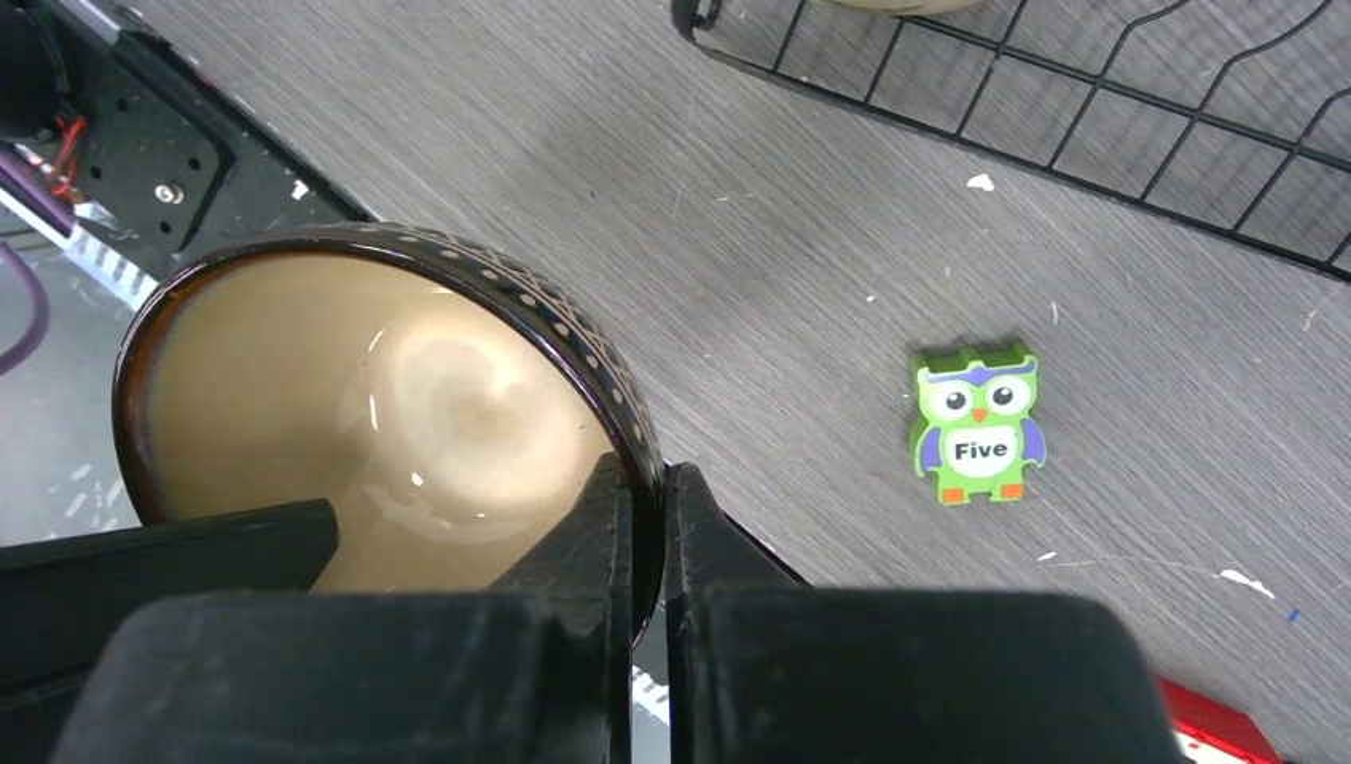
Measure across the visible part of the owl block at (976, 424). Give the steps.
Physical size ≈ 6.7 cm
Edge pixels: (969, 347), (983, 493)
Size in the image = √((983 - 969)² + (493 - 347)²) = 147 px
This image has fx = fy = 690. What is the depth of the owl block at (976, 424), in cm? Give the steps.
Depth = focal length · physical size / size in the image = 690 · 6.7 / 147 = 31.4 cm
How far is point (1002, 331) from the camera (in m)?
0.298
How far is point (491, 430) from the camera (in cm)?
17.3
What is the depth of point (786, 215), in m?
0.296
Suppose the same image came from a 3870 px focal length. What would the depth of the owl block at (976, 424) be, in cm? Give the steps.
Depth = focal length · physical size / size in the image = 3870 · 6.7 / 147 = 176.4 cm
